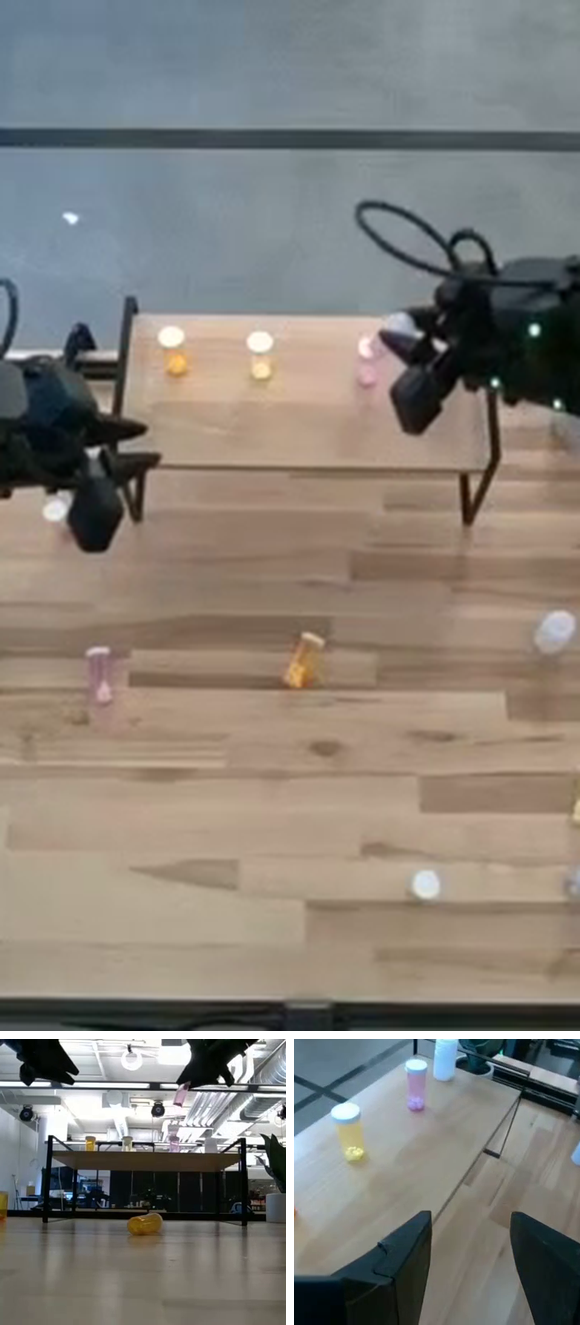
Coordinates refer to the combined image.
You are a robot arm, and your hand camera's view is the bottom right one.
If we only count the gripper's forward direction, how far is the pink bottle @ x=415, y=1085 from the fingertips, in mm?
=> 262 millimeters
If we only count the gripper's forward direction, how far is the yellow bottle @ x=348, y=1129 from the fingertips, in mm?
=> 164 millimeters
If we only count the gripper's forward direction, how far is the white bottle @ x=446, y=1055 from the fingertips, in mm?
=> 332 millimeters
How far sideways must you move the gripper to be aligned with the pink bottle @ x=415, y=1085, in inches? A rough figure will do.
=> 2 inches to the left
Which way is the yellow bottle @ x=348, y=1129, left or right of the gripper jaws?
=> left
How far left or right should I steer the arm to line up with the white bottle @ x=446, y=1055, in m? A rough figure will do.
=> 0.02 meters to the left
